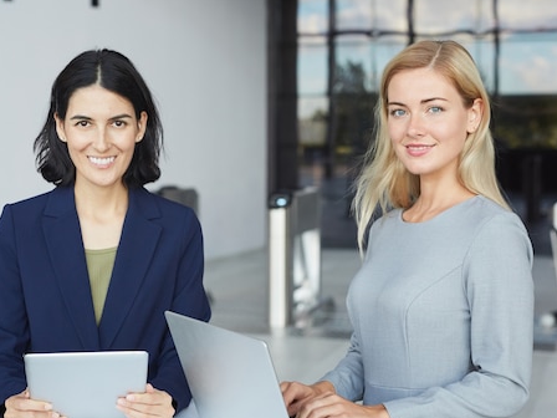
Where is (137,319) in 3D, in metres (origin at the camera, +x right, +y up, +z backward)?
(-0.30, -0.23, -2.02)

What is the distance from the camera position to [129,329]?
6.62ft

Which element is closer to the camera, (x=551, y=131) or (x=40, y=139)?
(x=40, y=139)

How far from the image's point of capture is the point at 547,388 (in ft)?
18.0

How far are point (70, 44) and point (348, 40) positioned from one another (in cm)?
495

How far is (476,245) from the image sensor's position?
1745 millimetres

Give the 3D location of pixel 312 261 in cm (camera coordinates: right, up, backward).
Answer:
(30, -47, -848)

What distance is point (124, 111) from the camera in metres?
2.00

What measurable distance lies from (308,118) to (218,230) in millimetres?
2357

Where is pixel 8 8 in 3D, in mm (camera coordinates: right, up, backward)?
(-2238, 1662, -7965)

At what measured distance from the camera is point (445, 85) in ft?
5.98

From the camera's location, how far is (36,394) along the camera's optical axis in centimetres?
177

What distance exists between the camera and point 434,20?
1220cm

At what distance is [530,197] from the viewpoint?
1186 centimetres

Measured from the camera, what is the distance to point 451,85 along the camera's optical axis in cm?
183

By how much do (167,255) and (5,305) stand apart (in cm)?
35

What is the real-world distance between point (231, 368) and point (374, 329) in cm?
35

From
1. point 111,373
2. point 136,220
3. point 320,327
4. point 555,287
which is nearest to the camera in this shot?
point 111,373

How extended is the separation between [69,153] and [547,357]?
4.83 m

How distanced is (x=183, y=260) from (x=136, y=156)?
0.84 feet

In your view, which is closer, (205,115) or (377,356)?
(377,356)

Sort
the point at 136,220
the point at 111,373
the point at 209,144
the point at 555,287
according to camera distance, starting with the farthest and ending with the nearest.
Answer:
the point at 209,144 → the point at 555,287 → the point at 136,220 → the point at 111,373

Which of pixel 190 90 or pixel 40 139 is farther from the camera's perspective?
pixel 190 90
